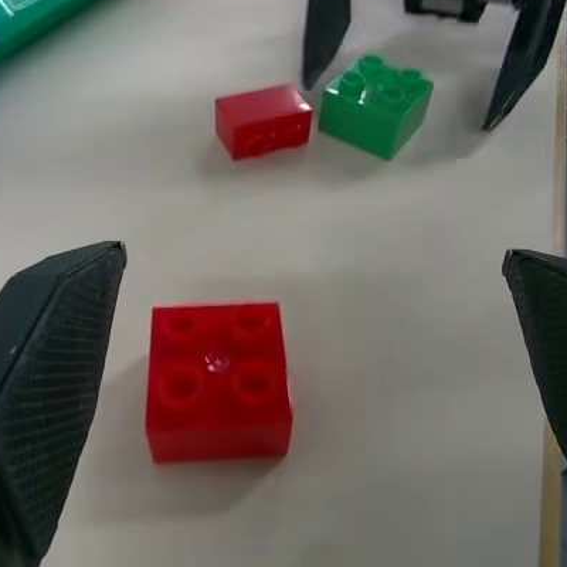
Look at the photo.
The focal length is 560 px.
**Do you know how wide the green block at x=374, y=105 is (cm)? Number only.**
3.8

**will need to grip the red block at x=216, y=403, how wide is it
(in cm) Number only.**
3.0

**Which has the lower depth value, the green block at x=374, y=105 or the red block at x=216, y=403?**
red block

